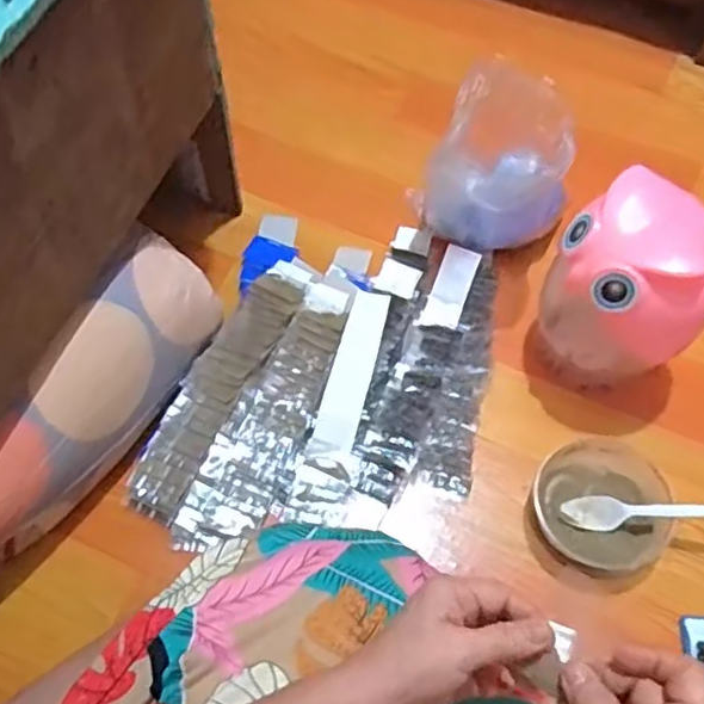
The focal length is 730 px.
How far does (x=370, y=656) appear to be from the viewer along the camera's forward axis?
38.9 centimetres

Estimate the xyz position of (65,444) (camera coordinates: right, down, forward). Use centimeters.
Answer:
(-22.4, 7.4, 55.4)

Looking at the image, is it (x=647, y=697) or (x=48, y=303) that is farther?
(x=48, y=303)

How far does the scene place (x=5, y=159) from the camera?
0.434 meters

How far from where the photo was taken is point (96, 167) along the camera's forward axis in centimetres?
52.6

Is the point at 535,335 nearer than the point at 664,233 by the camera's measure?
No

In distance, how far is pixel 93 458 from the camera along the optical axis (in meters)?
0.580

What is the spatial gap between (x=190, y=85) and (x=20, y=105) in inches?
7.49

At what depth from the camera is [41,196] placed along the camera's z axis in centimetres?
47.7

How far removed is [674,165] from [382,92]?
352mm

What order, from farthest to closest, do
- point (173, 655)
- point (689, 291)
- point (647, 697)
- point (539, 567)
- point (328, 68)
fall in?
point (328, 68) > point (539, 567) > point (689, 291) > point (173, 655) > point (647, 697)

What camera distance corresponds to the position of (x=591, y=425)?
0.683 meters

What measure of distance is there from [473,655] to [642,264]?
1.056 ft

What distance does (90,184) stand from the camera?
52.4cm

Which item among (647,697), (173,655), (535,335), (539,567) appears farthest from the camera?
(535,335)

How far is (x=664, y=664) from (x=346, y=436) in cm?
32.4

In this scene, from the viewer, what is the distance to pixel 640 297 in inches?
22.34

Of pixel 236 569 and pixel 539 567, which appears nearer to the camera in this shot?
pixel 236 569

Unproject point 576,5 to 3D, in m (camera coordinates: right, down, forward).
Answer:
(0.254, -0.385, 0.909)

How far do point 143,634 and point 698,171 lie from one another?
737 millimetres

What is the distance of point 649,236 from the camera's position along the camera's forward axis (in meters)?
0.568

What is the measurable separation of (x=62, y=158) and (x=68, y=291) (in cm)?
9.7

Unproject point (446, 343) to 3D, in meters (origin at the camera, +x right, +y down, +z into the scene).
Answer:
(0.087, -0.004, 0.694)
